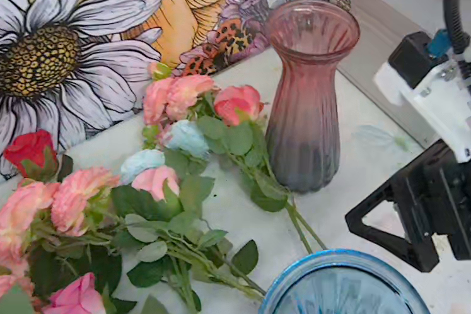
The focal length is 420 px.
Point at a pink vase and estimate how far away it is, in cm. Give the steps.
Pixel: (313, 31)
Edges: (313, 1), (313, 190)
Size in the image = 190 - 1 = 189 px
Actual size ~ 22.2 cm
Distance from the camera = focal length * actual size / size in the image = 420 * 22.2 / 189 = 49.3 cm
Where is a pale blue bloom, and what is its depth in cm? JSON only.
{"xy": [144, 160], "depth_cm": 50.7}
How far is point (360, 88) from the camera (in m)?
0.708
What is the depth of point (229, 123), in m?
0.570
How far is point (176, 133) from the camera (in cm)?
55.5
